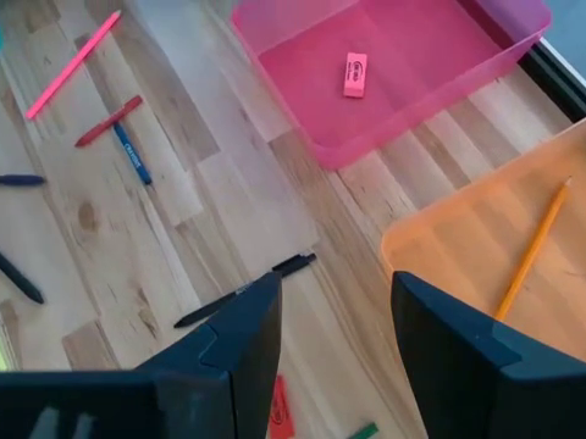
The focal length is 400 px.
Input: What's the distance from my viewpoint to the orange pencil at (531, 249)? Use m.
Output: 0.354 metres
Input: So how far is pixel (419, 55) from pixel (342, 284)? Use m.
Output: 0.265 metres
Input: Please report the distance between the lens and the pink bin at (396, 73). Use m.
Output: 0.425 metres
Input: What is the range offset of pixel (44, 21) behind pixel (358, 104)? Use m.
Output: 0.072 metres
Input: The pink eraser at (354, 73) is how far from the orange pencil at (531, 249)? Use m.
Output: 0.248 metres
